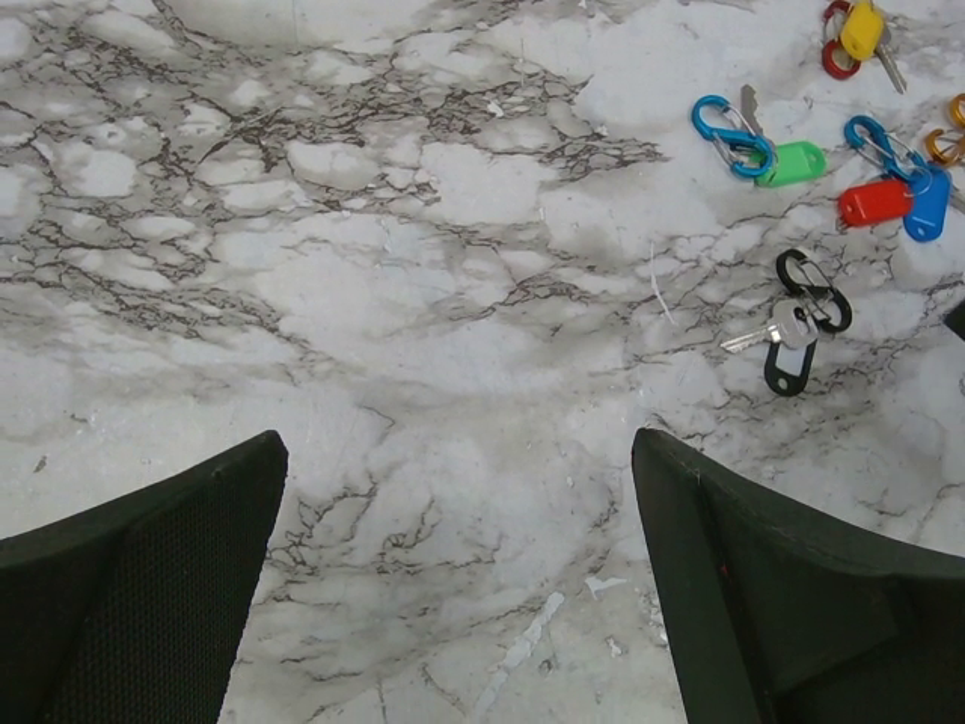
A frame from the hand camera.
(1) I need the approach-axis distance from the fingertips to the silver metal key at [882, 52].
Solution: Approximately 0.285m
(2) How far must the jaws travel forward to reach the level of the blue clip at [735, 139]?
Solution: Approximately 0.205m
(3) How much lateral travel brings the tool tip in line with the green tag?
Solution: Right 0.178m
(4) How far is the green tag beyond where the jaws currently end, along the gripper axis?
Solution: Approximately 0.206m
